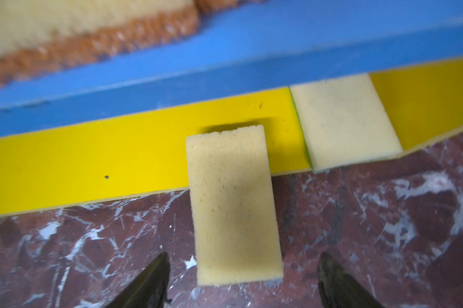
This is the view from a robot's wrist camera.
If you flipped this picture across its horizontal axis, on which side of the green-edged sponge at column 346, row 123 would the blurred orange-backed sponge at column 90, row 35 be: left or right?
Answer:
left
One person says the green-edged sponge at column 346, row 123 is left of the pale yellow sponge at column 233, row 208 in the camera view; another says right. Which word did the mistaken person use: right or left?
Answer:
left
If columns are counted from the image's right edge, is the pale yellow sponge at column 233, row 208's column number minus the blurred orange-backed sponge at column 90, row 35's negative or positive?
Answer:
negative
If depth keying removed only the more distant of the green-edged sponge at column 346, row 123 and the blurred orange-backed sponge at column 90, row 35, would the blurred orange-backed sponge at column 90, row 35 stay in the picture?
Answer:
yes
